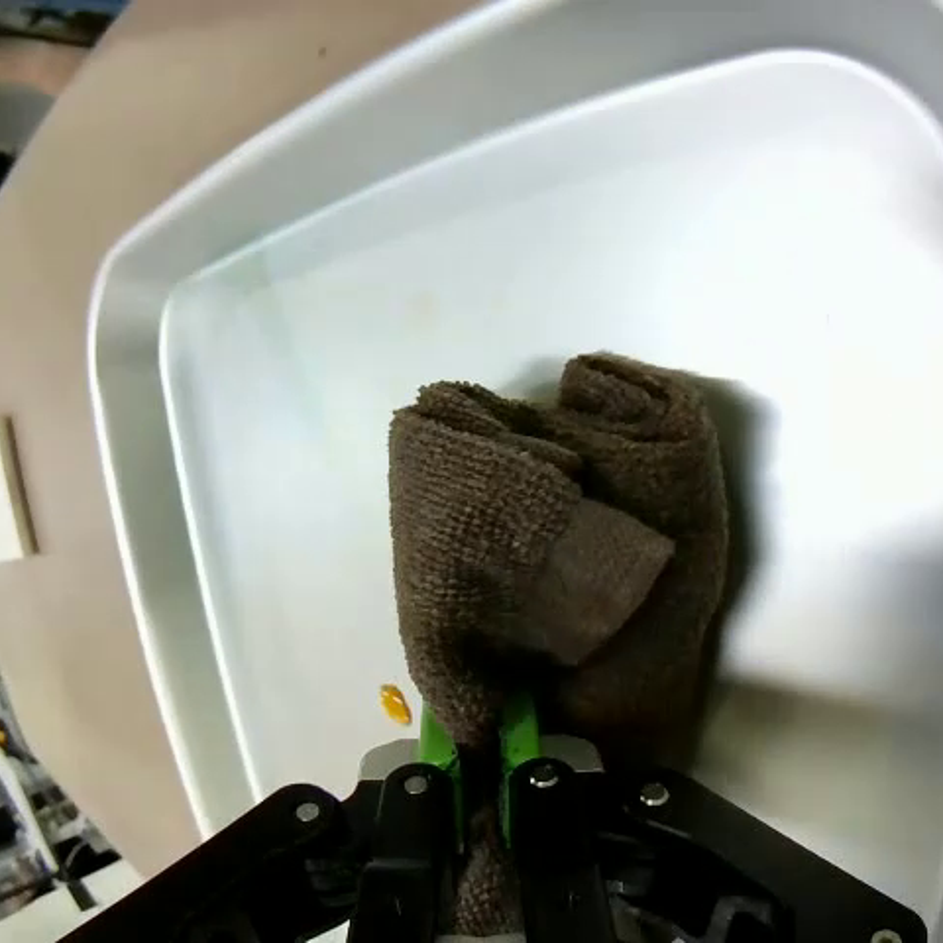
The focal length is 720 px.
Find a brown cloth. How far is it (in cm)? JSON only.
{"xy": [558, 531], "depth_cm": 11.1}
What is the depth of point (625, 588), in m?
0.113
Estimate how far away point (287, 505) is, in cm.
22.4
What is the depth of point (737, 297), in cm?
11.7
